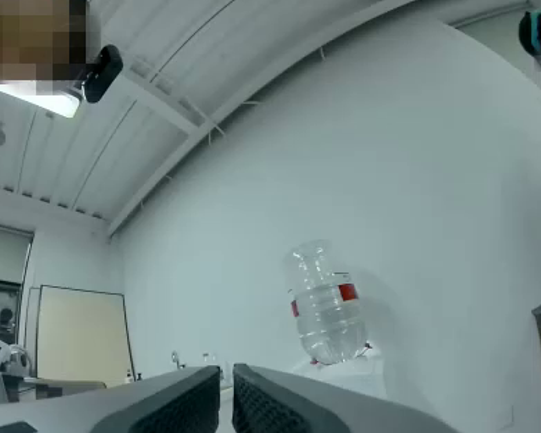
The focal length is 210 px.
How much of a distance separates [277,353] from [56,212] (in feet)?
9.52

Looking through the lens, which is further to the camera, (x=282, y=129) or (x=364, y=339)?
(x=282, y=129)

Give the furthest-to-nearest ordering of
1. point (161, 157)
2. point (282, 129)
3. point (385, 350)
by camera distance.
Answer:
point (161, 157), point (282, 129), point (385, 350)

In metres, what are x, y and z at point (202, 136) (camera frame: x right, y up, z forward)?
(-0.585, 0.747, 1.823)

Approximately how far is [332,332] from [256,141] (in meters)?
1.40

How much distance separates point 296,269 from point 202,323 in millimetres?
872

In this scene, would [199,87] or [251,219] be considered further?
[199,87]

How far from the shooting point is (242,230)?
1.35m

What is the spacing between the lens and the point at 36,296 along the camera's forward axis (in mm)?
1089

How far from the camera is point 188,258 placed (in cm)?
151.8

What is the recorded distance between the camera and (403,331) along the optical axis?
2.415 ft

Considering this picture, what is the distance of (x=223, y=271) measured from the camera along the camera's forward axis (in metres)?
1.30

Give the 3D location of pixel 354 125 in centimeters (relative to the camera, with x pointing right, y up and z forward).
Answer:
(50.4, 54.2, 123.2)

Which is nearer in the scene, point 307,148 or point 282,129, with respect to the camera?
point 307,148

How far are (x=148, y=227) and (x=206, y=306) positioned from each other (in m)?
1.29

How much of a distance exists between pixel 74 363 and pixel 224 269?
1.63 metres

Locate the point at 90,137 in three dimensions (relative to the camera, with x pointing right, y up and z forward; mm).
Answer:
(-1596, 828, 1491)

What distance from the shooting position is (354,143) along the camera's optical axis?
1.19 meters

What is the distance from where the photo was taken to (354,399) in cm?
6.1

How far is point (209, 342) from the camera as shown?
3.690 feet

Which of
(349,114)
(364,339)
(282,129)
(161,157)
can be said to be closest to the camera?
(364,339)

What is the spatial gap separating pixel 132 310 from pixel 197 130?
6.200ft

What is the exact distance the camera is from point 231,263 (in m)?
1.29
